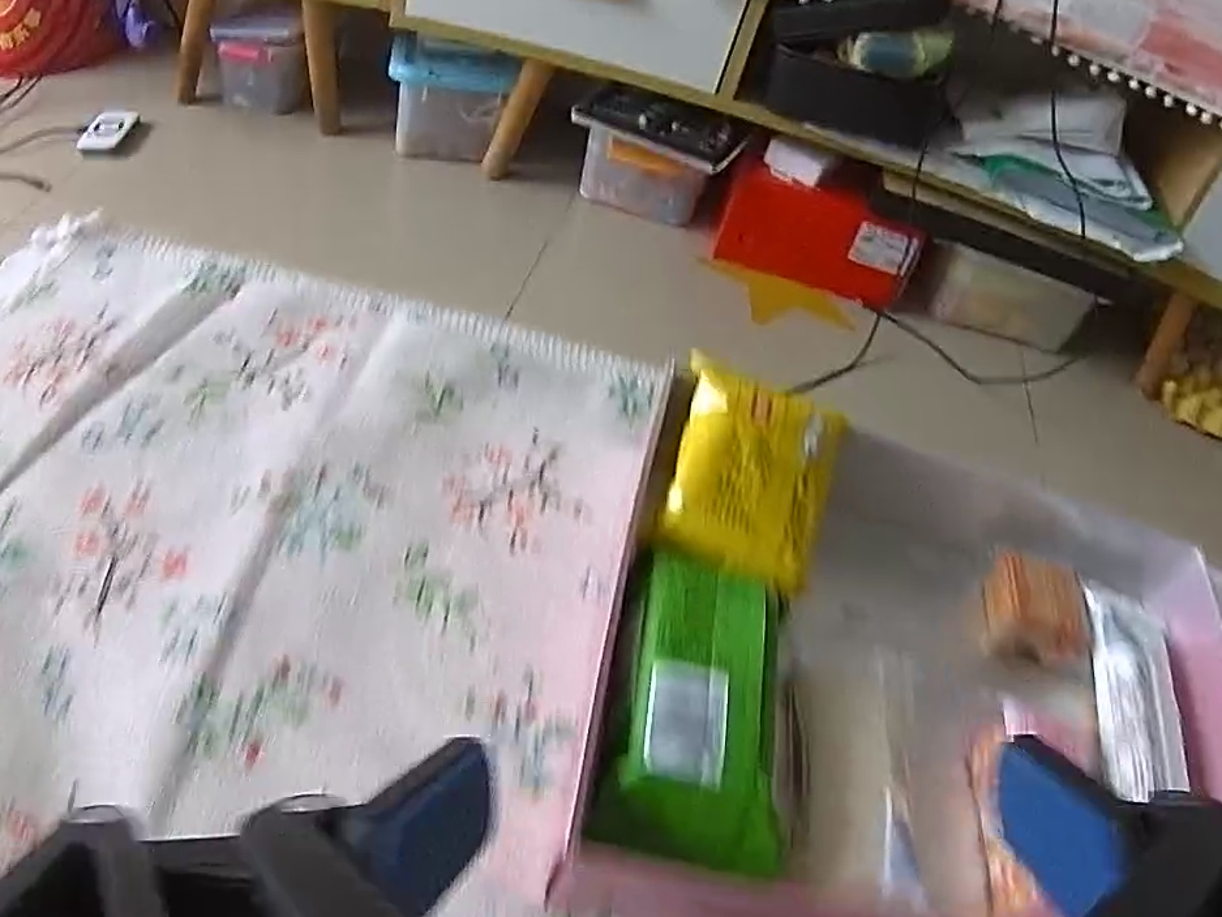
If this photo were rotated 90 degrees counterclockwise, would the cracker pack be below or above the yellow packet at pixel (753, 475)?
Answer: Above.
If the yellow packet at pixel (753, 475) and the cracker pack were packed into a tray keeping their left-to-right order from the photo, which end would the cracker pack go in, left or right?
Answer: Right.
